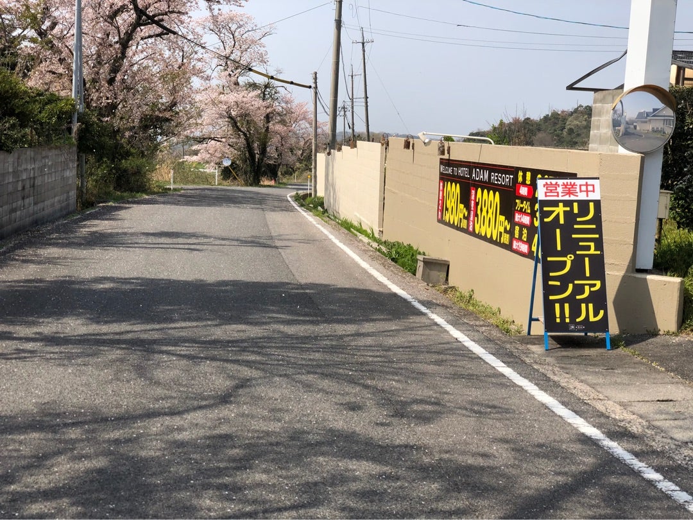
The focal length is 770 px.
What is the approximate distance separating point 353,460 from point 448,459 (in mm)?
556

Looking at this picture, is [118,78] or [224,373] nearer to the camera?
[224,373]

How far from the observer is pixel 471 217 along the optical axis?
10680mm

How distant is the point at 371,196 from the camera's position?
18.3 meters

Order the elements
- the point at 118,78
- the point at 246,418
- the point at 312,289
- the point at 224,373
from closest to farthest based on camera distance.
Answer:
the point at 246,418 < the point at 224,373 < the point at 312,289 < the point at 118,78

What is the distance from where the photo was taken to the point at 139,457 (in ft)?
14.2

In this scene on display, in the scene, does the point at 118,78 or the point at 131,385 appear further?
the point at 118,78

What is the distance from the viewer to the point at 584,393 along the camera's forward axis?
5930mm

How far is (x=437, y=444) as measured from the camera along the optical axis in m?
4.71

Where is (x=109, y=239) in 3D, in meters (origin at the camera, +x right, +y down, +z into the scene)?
(-4.53, -0.40, 14.70)

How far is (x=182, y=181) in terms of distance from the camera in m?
56.0

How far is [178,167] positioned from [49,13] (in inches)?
1184

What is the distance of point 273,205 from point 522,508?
25.2 meters

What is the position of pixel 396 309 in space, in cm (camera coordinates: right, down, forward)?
(59, 59, 905)

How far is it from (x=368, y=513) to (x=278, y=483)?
0.56m

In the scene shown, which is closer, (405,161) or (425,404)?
(425,404)

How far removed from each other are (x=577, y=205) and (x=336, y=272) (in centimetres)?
504

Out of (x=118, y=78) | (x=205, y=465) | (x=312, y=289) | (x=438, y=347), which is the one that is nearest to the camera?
(x=205, y=465)

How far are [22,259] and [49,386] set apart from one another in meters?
6.88

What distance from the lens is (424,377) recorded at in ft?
20.4

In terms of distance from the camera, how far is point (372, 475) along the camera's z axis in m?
4.20

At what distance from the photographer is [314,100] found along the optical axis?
3953cm

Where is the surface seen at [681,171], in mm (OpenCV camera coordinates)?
(4700, -1248, 10805)
